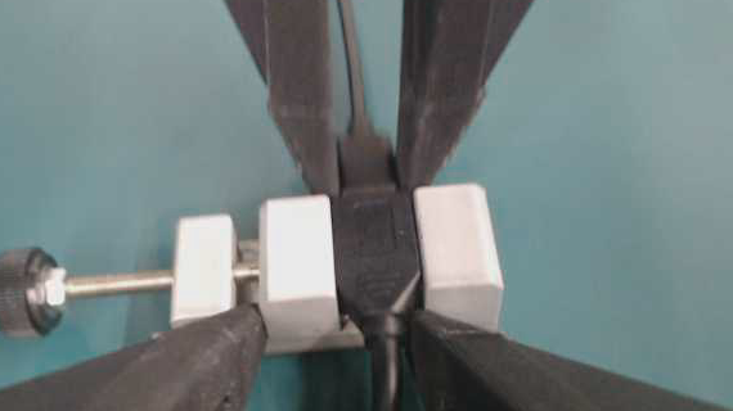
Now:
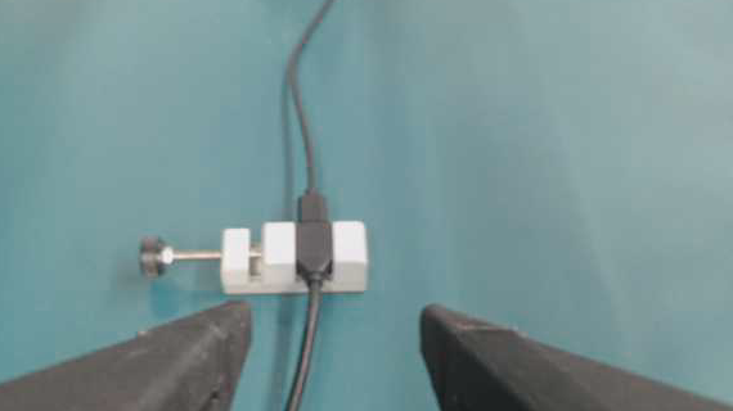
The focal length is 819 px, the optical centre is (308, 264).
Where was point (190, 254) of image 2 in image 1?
[107, 284]
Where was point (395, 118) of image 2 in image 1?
out of view
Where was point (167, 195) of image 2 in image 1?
[83, 136]
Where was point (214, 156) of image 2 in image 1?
[173, 49]
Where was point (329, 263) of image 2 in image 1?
[415, 291]
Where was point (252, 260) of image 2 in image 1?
[241, 285]
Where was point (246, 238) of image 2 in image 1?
[225, 238]
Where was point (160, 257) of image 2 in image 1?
[37, 294]
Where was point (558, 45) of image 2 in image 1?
out of view
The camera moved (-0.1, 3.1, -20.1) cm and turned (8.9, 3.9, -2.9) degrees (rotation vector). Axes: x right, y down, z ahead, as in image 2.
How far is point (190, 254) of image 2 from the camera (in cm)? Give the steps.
Same point in image 1: (107, 284)
Lens distortion: small
Without the rotation = (107, 284) rotated by (-8.9, -3.9, 2.9) degrees = (39, 402)
Shift in x = 39 - 190 = -151 px
Pixels from centre = 39 - 308 = -269 px
Depth = (focal length × move right - pixels from centre × move ahead) / shift = (819 × (-0.1) - (-269) × (-20.1)) / (-151) = (-81.9 - 5406.9) / (-151) = -5488.8 / (-151) = 36.3 cm
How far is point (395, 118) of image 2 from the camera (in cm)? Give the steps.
Same point in image 1: out of view, so can't triangulate
Depth ≈ 44.8 cm
